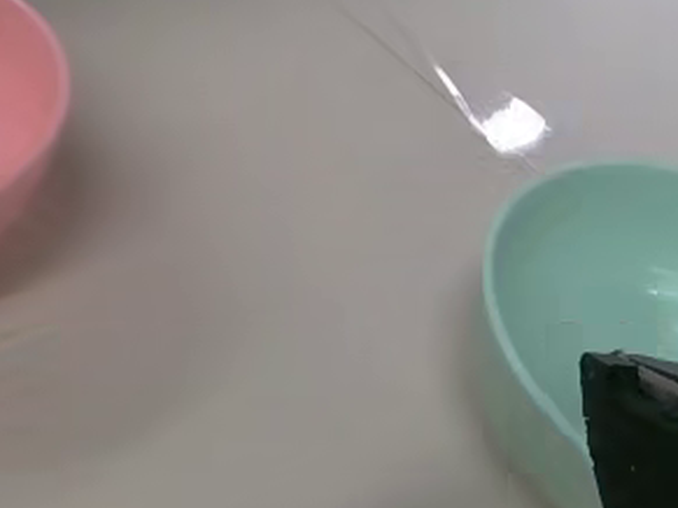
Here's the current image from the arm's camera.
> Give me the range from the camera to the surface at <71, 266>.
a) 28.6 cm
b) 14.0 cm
a) 28.6 cm
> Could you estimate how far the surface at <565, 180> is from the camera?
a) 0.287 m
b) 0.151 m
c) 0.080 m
a) 0.287 m
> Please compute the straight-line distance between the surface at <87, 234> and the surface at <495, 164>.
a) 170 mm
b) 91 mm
a) 170 mm
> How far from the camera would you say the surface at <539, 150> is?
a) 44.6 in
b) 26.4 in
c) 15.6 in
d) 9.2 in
c) 15.6 in
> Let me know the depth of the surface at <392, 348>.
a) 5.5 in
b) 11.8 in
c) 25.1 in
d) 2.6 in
b) 11.8 in
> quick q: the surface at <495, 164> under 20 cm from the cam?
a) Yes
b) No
b) No
